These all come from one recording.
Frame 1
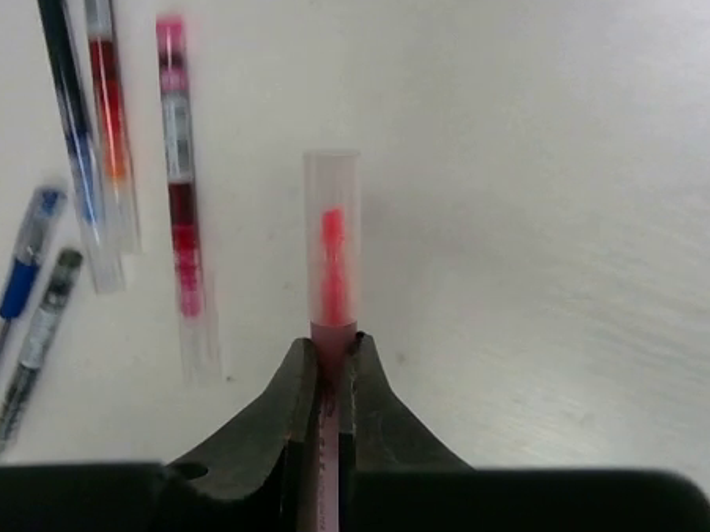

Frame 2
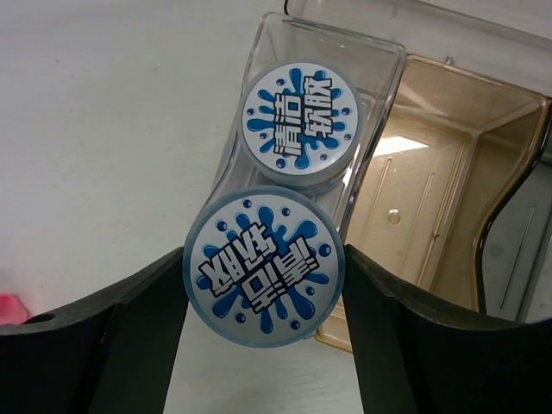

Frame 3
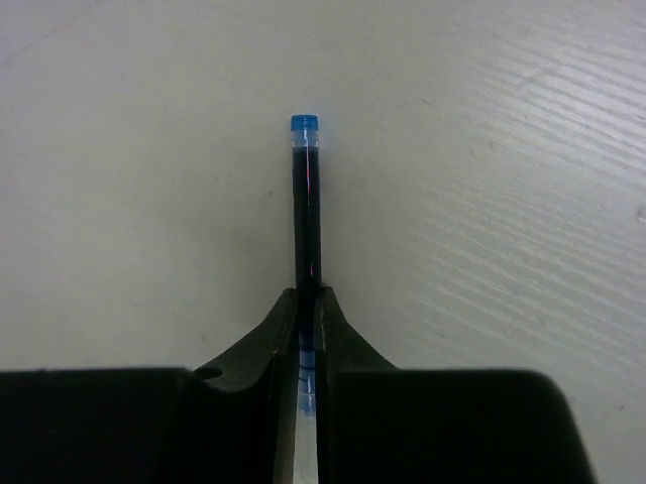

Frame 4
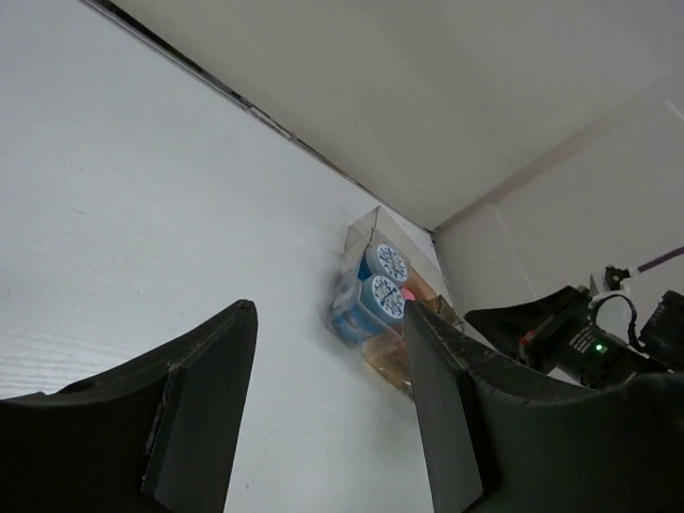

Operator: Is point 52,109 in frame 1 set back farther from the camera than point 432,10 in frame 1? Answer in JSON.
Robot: {"estimate": true}
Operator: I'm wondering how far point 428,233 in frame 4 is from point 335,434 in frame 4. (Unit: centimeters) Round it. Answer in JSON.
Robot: {"estimate_cm": 67}
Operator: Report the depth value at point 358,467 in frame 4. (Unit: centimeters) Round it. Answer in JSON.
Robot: {"estimate_cm": 43}
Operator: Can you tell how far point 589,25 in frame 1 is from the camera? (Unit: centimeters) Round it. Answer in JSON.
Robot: {"estimate_cm": 19}
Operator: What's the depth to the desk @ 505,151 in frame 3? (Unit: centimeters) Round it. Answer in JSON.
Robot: {"estimate_cm": 13}
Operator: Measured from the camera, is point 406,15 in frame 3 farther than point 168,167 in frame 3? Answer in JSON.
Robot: {"estimate": false}
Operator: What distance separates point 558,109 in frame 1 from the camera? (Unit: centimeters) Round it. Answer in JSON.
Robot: {"estimate_cm": 20}
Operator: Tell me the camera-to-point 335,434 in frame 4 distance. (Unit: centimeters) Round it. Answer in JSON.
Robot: {"estimate_cm": 43}
